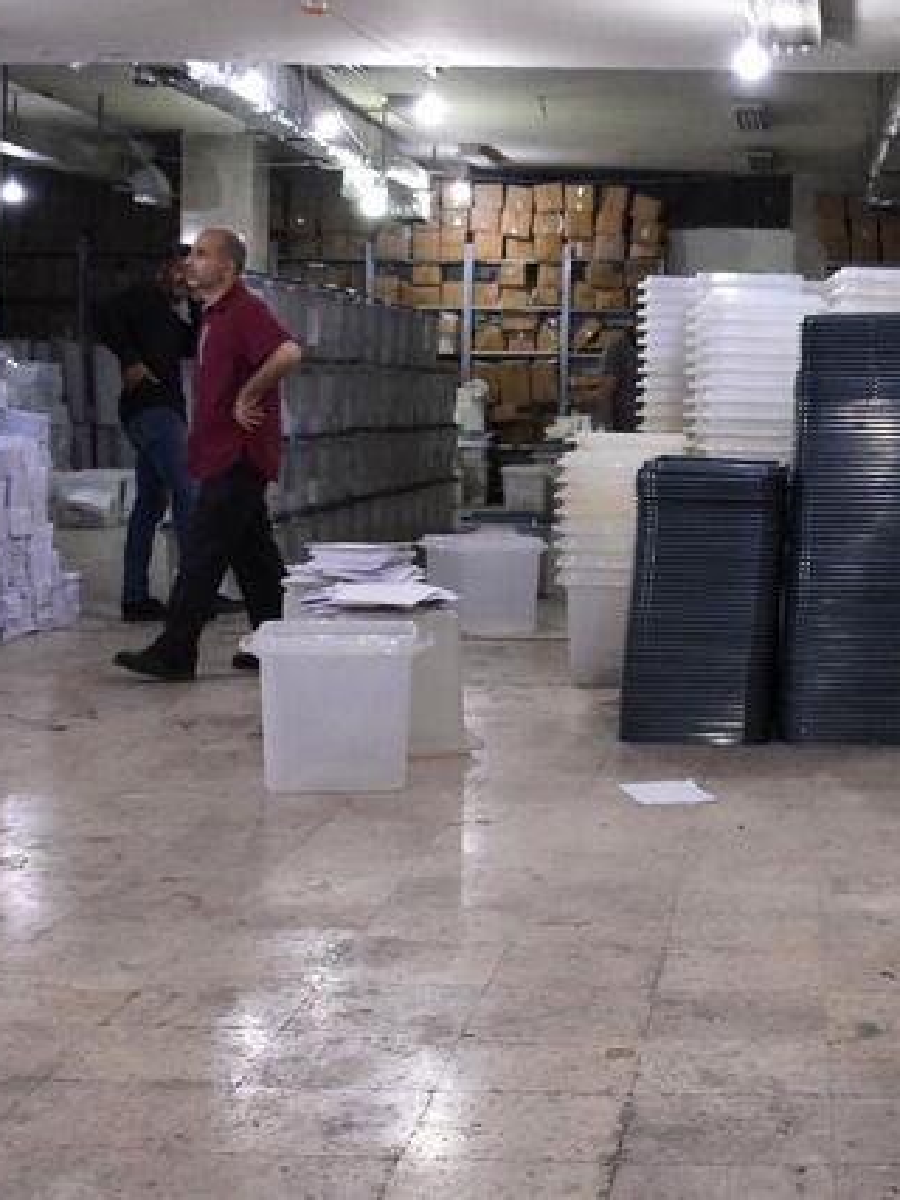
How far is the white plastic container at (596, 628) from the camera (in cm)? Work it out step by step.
Edge pixels: (597, 584), (593, 687)
Physical span ≈ 38.2 cm
Span in the image = √((597 - 593)² + (687 - 584)²) = 103 px
Focal length ≈ 1770 px
Distance = focal length × physical span / span in the image = 1770 × 38.2 / 103 = 656.4 cm
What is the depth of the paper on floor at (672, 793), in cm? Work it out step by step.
Edge pixels: (623, 793), (711, 793)
Physical span ≈ 23.9 cm
Span in the image = 711 - 623 = 88 px
Distance = focal length × physical span / span in the image = 1770 × 23.9 / 88 = 480.7 cm
